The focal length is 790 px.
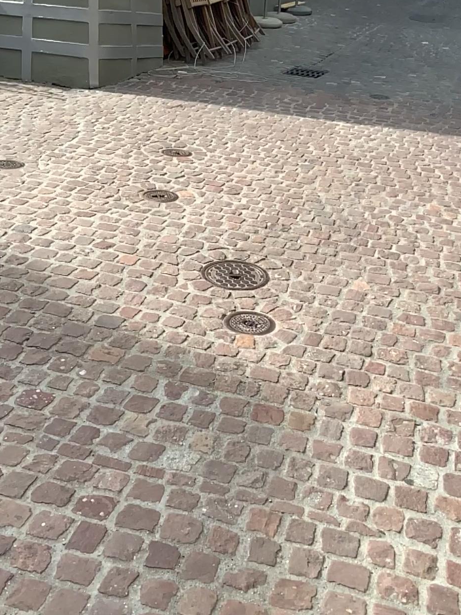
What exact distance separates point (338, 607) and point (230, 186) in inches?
117

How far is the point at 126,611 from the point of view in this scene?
5.97ft

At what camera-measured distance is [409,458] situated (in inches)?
95.7

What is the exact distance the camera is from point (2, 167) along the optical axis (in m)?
4.55

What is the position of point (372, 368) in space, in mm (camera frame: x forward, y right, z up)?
(2876, 515, -224)

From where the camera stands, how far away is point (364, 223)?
164 inches

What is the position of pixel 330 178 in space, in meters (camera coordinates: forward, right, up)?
(4.79, 0.61, 0.78)

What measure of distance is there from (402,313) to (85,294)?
1300mm

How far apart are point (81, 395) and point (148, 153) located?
266 centimetres

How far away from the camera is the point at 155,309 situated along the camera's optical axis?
3.14 metres

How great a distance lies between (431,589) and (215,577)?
54cm

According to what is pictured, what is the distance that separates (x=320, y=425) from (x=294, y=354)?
0.43 m

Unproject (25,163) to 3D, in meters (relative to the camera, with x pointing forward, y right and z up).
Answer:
(4.64, -1.19, 0.84)

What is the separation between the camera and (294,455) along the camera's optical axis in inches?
94.7

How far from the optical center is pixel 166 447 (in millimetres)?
2395

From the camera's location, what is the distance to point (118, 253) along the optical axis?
11.7 ft

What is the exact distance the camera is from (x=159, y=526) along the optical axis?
208 cm
